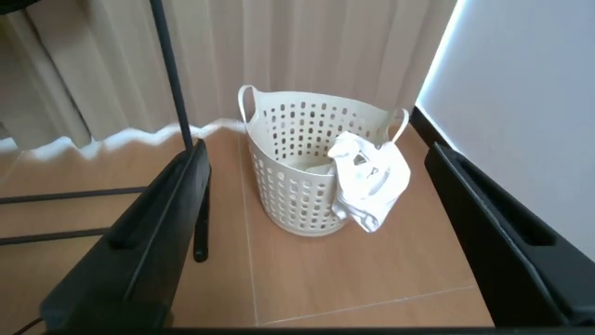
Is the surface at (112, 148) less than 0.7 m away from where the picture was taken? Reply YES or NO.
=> NO.
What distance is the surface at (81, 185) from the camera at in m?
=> 1.079
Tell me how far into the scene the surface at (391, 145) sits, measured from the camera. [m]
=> 0.732
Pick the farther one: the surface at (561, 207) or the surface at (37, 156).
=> surface at (37, 156)
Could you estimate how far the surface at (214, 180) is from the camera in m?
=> 1.127
